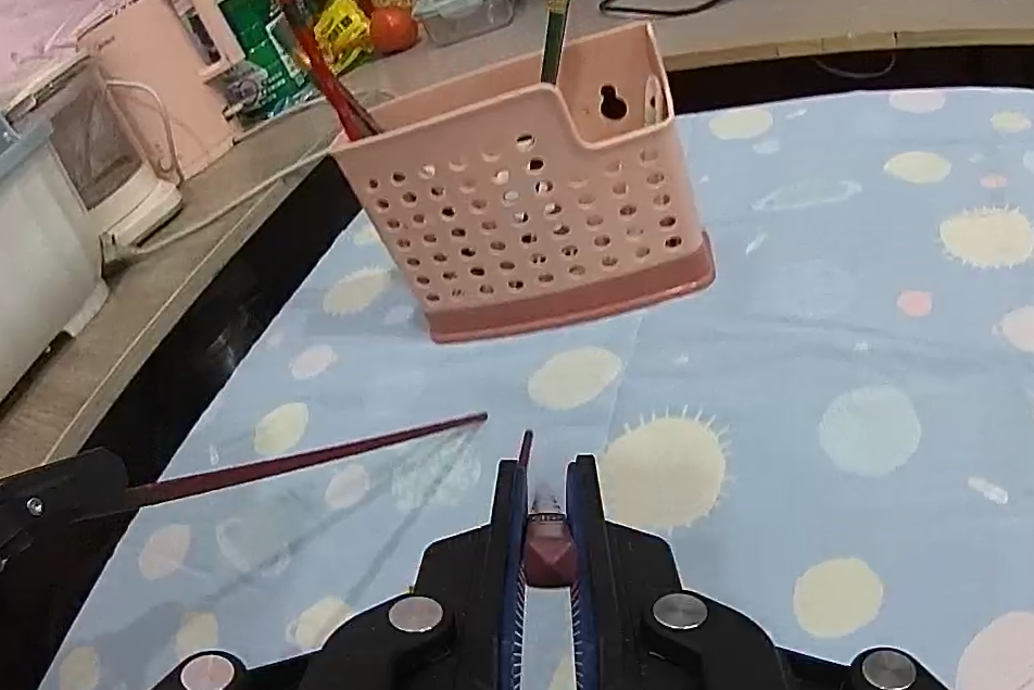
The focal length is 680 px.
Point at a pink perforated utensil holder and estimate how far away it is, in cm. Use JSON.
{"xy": [524, 207], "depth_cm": 35.7}
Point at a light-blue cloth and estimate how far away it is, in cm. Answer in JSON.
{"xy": [958, 412], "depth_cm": 25.7}
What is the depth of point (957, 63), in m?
0.532
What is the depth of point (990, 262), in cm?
31.4
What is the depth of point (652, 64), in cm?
35.6
